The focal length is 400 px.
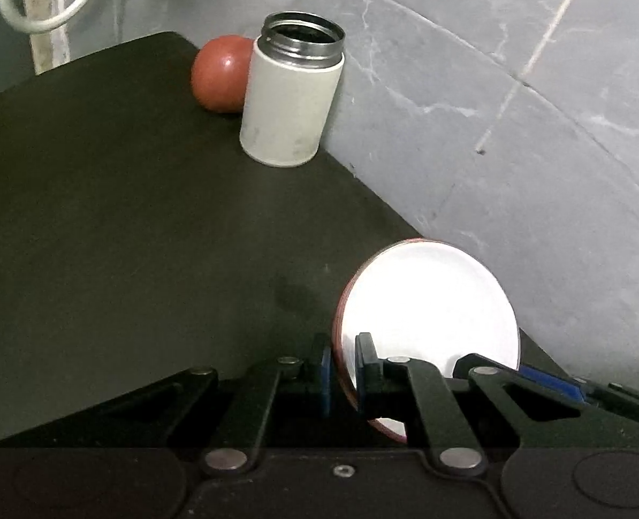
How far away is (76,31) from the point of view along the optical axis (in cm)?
49.8

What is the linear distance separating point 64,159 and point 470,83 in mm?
304

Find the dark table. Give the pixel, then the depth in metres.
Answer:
[71,200], 0.251 metres

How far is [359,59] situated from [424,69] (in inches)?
2.15

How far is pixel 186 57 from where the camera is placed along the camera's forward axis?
1.239ft

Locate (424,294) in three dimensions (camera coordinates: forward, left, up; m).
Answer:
(0.173, -0.046, -0.016)

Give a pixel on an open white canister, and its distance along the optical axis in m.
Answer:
(290, 102), 0.265 m

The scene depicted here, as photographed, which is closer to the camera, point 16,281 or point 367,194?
point 16,281

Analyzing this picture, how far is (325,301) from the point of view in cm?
25.5

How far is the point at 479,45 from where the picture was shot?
19.9 centimetres

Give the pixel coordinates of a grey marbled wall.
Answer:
(552,92)

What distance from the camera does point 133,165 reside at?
0.28 m

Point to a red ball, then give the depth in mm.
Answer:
[218, 74], 290 mm

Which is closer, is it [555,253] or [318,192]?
[555,253]

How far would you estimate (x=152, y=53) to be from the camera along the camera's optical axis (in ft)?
1.22

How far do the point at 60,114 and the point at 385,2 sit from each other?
0.958 ft

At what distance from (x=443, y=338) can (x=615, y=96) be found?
0.16 meters

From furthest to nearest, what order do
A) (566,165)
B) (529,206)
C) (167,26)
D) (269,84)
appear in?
(167,26) → (269,84) → (529,206) → (566,165)

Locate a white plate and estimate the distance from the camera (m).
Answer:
[429,300], 0.173 m

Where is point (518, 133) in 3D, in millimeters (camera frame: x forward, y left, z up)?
(212, -119, 76)

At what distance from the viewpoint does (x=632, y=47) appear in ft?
0.44

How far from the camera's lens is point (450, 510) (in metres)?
0.05
